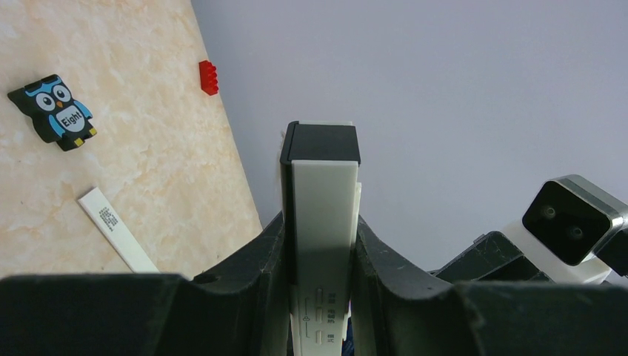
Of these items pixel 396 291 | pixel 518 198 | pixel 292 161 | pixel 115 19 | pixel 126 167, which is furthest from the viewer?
pixel 518 198

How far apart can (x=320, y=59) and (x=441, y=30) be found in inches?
10.42

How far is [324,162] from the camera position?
0.09 meters

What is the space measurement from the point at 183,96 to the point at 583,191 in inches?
23.21

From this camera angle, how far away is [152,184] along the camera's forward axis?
0.46 meters

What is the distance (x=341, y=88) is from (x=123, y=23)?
43.0cm

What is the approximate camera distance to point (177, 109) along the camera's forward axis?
0.56m

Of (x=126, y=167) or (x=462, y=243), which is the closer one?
(x=126, y=167)

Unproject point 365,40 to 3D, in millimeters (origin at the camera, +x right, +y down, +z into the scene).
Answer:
(101, -301, 699)

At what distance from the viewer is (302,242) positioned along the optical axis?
10.2 centimetres

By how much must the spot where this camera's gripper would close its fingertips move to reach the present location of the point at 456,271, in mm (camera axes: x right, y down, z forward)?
(82, 37, 42)

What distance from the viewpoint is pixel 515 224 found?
21.2 centimetres

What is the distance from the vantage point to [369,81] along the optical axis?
28.21 inches

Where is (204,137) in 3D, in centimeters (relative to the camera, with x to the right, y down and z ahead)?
(-22.3, -7.9, 62.3)

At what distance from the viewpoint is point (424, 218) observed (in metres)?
0.77

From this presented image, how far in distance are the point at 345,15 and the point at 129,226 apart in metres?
0.59

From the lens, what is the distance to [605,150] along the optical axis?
67.3 cm

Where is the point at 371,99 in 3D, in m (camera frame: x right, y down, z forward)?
(0.118, -0.179, 0.724)

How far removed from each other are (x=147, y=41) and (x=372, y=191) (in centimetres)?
54.6

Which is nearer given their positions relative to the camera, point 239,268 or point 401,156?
point 239,268

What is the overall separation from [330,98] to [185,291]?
0.73m

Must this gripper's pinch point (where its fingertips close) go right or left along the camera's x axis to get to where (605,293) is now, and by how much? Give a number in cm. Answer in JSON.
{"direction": "right", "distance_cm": 3.0}

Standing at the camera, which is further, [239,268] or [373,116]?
[373,116]

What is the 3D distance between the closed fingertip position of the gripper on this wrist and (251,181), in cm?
69.2

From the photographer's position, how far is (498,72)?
669 mm

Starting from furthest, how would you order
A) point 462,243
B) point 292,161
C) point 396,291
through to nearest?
point 462,243 → point 292,161 → point 396,291

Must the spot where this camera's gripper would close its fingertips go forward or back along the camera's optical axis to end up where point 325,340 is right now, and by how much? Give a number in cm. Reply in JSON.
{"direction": "back", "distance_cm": 1.8}
